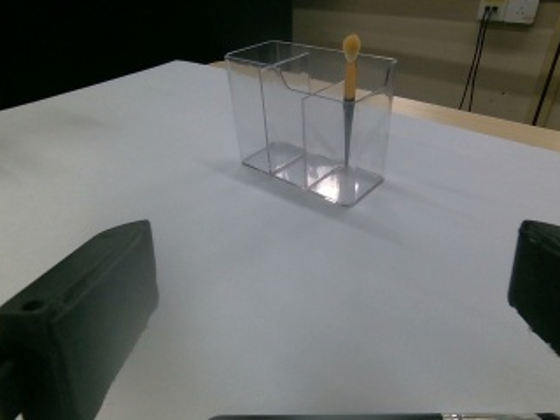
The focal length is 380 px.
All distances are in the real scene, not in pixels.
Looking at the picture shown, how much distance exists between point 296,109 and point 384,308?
15.3cm

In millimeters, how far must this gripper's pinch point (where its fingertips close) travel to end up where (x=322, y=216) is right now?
177

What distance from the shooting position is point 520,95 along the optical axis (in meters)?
1.303

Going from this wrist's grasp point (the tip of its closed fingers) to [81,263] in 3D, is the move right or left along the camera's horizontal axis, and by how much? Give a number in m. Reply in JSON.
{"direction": "left", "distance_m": 0.047}

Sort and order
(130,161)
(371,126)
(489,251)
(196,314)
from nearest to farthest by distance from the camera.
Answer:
(196,314)
(489,251)
(371,126)
(130,161)

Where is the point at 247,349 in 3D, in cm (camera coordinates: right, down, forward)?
(-1.7, 7.2, 19.9)

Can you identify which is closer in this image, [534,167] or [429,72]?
[534,167]

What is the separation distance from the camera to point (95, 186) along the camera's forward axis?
13.78 inches

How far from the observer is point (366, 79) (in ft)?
0.946

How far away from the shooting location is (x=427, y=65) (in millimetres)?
1465

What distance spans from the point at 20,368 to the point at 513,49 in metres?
1.562

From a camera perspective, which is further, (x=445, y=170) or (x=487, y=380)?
(x=445, y=170)

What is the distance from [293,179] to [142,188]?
0.133 m

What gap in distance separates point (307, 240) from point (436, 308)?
9.6 centimetres

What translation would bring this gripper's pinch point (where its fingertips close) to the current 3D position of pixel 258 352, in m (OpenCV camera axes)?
(-0.026, 0.067, 0.085)

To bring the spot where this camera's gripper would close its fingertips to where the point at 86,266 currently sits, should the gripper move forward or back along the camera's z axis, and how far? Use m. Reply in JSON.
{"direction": "back", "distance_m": 0.049}

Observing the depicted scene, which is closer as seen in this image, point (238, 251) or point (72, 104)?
point (238, 251)

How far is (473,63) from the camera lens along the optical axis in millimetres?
1352

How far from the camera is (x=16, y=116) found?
0.515m

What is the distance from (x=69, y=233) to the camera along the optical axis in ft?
0.964

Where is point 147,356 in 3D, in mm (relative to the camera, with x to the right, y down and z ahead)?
(-68, 76, 201)

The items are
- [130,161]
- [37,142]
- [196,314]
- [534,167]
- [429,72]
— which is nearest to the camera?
[196,314]

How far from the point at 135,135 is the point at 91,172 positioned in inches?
3.27

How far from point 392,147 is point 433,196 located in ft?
0.293

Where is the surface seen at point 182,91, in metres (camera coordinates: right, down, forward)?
(-0.139, -0.170, 0.554)

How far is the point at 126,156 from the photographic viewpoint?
0.394 metres

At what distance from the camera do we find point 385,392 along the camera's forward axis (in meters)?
0.173
